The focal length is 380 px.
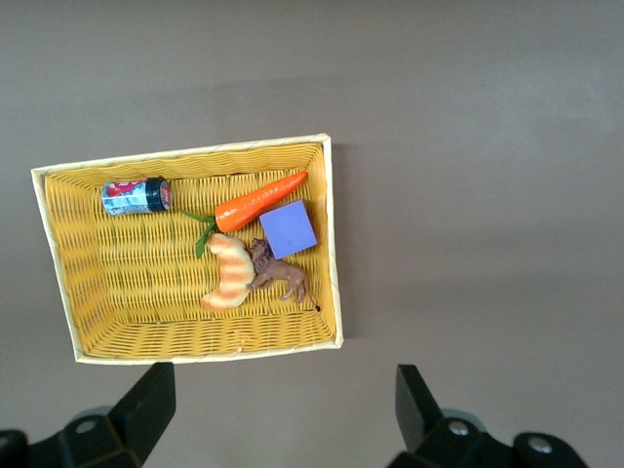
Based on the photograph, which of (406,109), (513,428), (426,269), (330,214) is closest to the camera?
(330,214)

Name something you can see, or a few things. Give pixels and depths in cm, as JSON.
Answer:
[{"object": "yellow basket", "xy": [186, 327], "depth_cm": 57.7}]

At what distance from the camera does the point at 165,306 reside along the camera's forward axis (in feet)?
1.911

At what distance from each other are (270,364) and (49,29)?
0.579 meters

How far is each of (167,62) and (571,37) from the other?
1.832 feet

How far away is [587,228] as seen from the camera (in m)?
0.557

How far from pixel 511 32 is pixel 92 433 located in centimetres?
62.2

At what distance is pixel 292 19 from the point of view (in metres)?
0.511

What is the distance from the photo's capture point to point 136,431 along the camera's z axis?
0.116m

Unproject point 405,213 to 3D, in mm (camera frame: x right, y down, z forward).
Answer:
(134, -33, 557)

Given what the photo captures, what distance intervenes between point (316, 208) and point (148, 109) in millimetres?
277

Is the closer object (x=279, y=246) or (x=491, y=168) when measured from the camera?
(x=279, y=246)

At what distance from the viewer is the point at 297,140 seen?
0.475 metres

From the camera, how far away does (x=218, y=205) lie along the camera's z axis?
54.9 cm

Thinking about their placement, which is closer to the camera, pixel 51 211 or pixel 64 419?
pixel 51 211

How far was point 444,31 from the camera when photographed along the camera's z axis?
512mm

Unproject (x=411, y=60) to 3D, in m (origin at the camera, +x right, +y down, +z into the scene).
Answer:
(0.135, -0.241, 0.519)

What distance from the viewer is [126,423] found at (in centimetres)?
11.3
